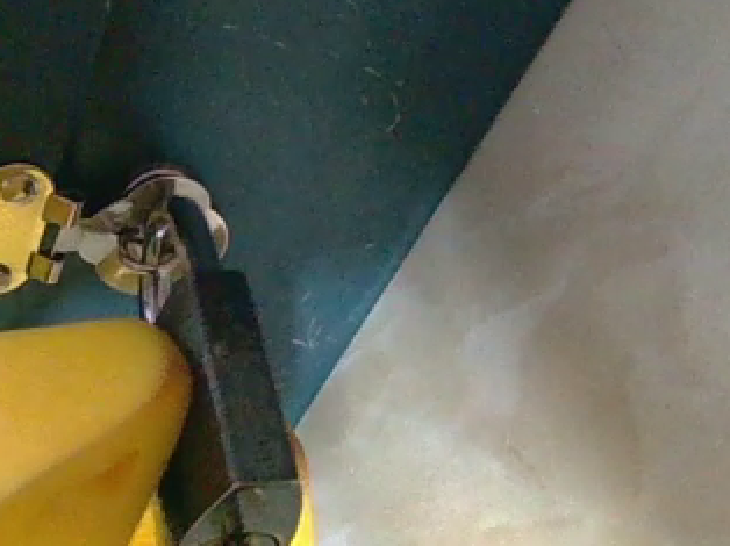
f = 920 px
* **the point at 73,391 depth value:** 0.092 meters.
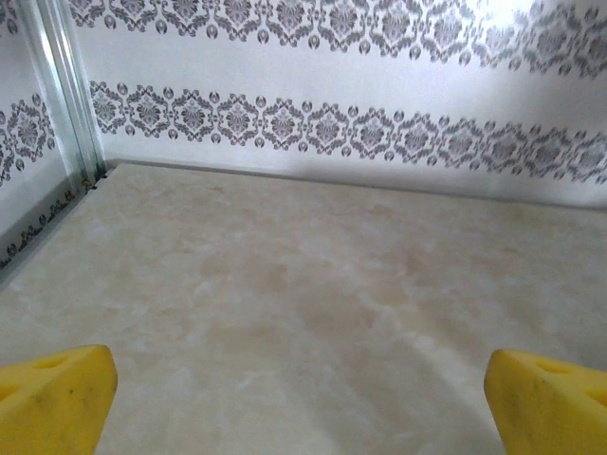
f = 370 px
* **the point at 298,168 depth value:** 0.532 meters.
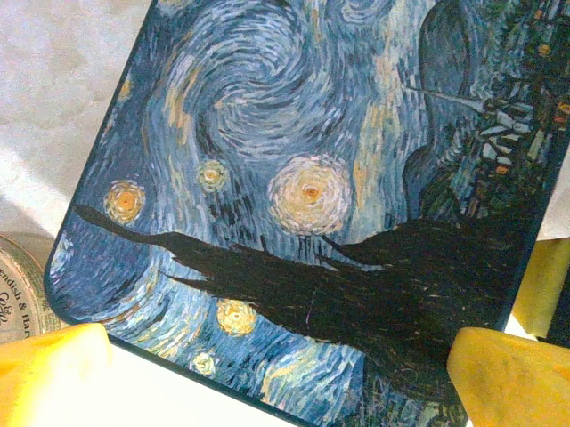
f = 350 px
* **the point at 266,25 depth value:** 0.110 meters.
